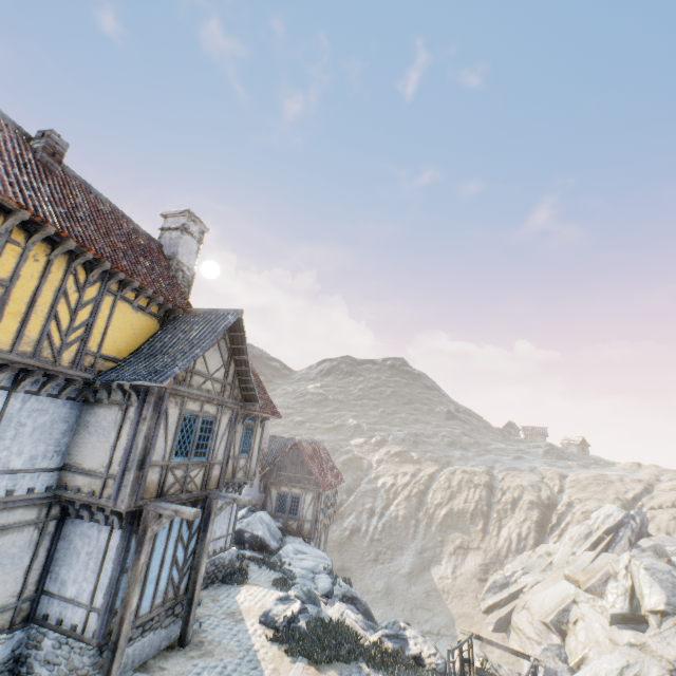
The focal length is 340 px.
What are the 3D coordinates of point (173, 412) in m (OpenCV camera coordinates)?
(-4.65, 2.11, 9.58)

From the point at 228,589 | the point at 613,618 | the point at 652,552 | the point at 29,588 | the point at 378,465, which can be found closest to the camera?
the point at 29,588

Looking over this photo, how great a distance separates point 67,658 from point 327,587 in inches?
368

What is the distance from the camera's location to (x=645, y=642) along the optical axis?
834 inches

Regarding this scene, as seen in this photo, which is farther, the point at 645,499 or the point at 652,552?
the point at 645,499

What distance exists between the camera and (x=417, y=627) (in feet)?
100.0

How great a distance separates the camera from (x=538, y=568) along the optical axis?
3456 cm

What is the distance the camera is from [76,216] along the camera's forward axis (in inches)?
351

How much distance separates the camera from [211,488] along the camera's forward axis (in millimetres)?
11266

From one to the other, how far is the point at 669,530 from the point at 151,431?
51.5 metres

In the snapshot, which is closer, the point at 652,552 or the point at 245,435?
the point at 245,435

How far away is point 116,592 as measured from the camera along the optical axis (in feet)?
26.8

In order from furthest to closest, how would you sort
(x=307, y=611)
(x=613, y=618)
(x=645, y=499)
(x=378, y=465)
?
(x=378, y=465), (x=645, y=499), (x=613, y=618), (x=307, y=611)

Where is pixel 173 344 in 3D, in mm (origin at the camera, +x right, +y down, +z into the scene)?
(-5049, 211, 10391)

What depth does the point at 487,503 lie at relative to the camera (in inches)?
1930

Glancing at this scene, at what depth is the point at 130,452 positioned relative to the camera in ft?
28.0

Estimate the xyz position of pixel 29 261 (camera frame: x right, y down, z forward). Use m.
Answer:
(-6.78, -1.68, 7.42)

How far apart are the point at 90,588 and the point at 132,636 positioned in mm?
1703

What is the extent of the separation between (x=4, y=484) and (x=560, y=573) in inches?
1601

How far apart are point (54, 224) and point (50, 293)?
61.9 inches

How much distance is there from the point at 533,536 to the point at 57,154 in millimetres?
52785

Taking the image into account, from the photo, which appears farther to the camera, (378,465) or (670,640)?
(378,465)

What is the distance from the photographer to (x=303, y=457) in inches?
923
